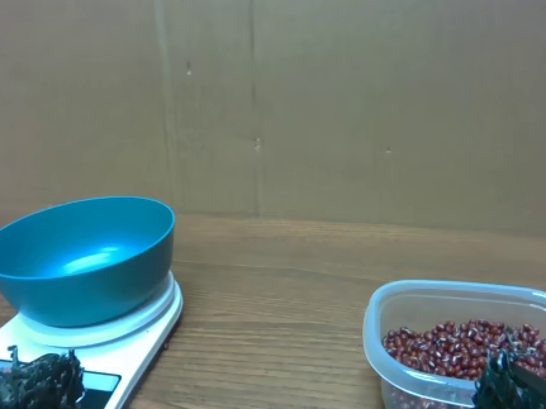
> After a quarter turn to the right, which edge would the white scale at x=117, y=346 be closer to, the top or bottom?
top
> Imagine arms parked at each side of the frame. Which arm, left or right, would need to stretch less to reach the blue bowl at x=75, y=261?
left
